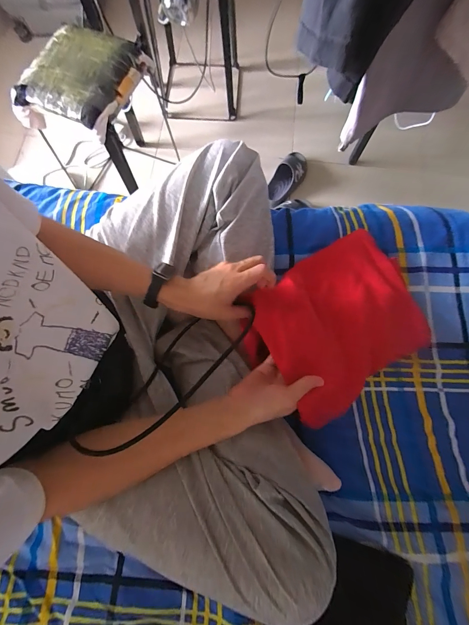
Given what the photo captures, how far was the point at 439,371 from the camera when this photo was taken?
478mm

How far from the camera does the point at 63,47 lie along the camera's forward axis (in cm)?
74.8

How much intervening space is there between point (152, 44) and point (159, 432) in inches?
57.13

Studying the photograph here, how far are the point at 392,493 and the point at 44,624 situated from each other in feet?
1.719

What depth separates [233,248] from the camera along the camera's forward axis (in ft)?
1.500

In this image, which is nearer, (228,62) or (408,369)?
(408,369)

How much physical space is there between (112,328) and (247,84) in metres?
1.482

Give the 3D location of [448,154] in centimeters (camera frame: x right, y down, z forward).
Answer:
(88.7, -65.4, 115.9)

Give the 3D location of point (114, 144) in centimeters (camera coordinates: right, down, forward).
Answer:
(-34.1, -47.9, 79.4)

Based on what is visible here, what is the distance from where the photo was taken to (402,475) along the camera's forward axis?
437mm

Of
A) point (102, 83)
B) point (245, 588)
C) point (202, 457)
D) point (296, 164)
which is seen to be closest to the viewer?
point (245, 588)

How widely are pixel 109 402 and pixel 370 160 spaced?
1351 mm

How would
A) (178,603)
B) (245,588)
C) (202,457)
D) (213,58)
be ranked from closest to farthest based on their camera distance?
(245,588)
(202,457)
(178,603)
(213,58)

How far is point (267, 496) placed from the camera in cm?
31.9

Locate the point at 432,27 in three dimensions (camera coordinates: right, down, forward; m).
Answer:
(0.222, -0.320, 0.313)

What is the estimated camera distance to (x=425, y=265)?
0.513m

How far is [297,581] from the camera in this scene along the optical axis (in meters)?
0.283

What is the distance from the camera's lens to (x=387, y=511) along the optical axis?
42.3cm

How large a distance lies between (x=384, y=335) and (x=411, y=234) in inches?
8.40

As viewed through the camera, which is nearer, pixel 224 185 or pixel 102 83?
pixel 224 185

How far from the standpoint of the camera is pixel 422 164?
117.6 cm

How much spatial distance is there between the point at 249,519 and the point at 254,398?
0.130 metres

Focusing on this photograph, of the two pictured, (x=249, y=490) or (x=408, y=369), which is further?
(x=408, y=369)
